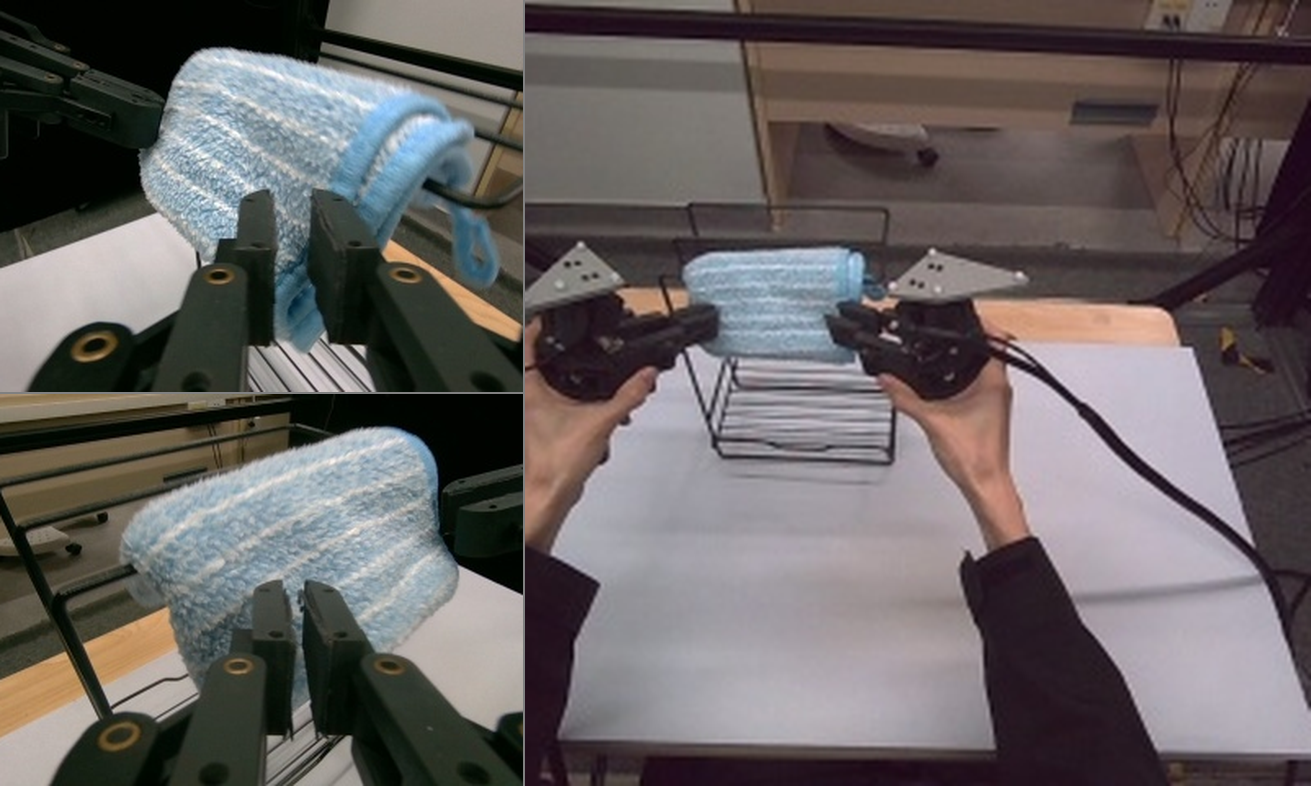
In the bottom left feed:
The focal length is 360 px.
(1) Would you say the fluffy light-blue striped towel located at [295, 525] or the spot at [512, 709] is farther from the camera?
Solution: the spot at [512, 709]
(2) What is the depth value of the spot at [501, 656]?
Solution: 44.7 cm
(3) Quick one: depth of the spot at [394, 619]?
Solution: 16.3 cm
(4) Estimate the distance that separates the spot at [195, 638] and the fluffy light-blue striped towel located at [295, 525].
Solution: 6.1 cm
